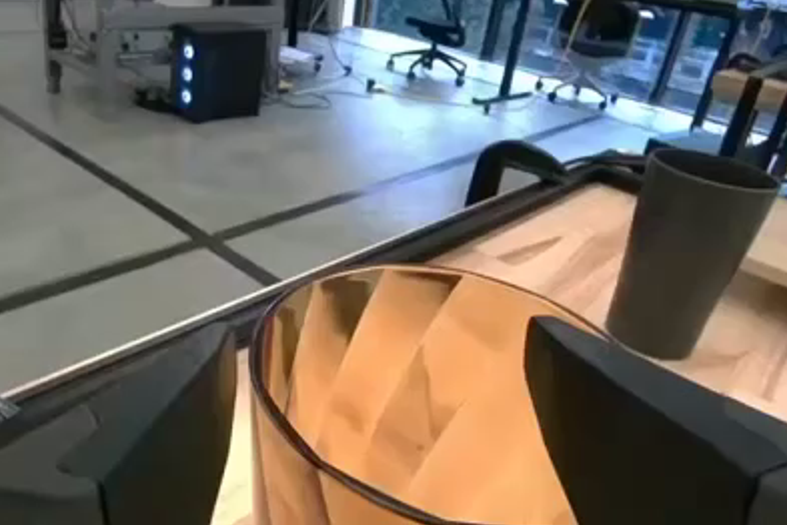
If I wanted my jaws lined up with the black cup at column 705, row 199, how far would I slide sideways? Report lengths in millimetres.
221mm right.
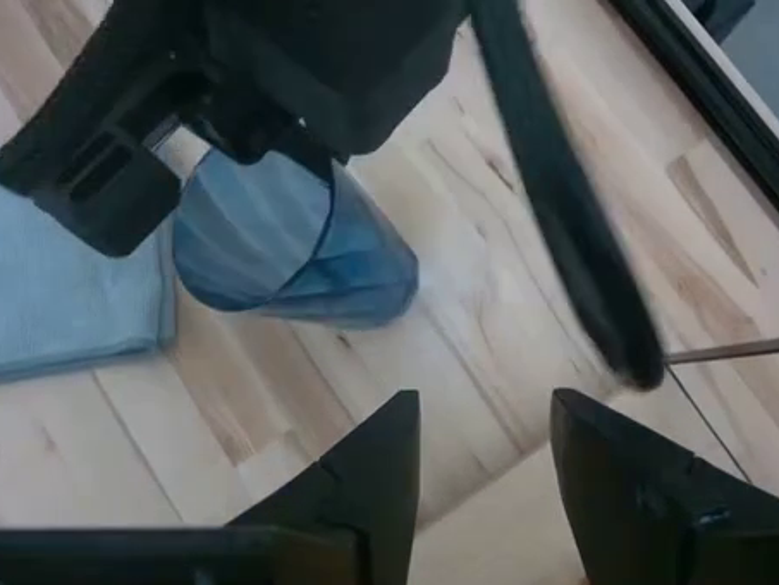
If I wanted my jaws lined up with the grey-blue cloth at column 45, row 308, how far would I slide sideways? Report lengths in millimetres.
258mm left.
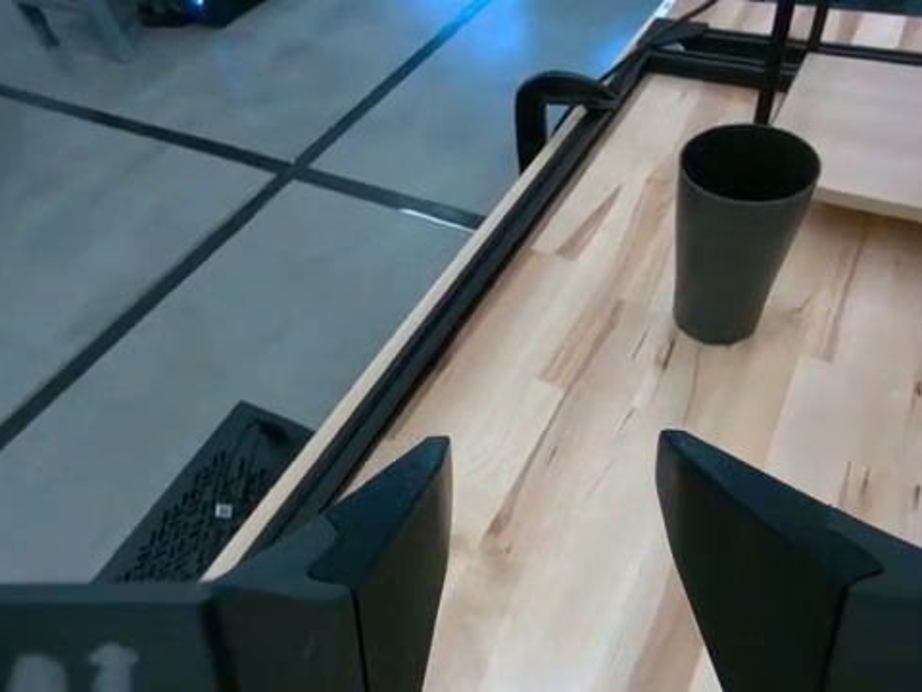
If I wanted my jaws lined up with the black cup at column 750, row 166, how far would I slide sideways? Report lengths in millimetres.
150mm right.
